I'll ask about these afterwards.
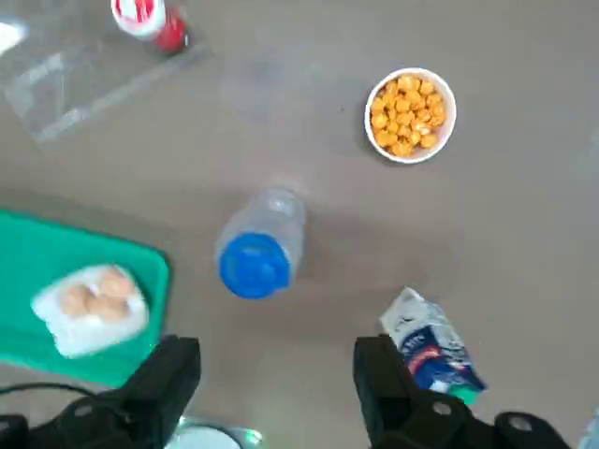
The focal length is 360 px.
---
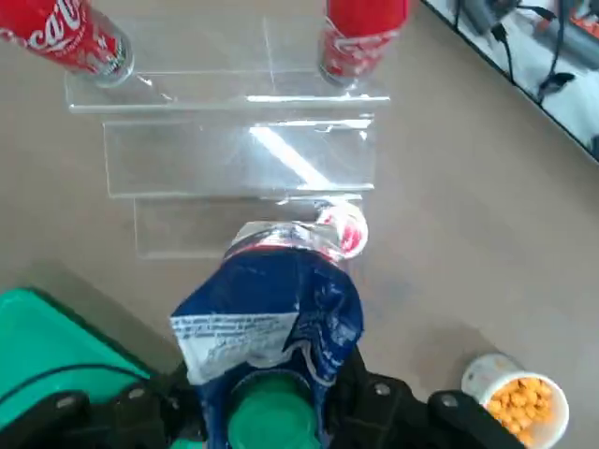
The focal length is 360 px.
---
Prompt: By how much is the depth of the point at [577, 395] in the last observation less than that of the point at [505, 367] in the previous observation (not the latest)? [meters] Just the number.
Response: 0.087

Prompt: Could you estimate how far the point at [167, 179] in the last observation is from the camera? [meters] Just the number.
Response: 0.472

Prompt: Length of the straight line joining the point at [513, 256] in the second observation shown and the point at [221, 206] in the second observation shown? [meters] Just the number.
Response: 0.410

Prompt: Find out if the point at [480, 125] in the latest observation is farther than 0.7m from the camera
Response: no

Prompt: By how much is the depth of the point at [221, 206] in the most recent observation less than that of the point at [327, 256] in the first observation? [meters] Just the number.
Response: 0.102

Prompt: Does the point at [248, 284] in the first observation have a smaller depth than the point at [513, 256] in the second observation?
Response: yes

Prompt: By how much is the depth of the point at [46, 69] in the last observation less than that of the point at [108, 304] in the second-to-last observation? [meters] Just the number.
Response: 0.121

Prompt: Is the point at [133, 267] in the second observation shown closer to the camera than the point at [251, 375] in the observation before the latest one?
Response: yes

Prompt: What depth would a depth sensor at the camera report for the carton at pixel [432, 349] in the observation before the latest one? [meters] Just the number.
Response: 0.440

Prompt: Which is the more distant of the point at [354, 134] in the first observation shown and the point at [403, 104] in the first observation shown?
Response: point at [354, 134] in the first observation shown

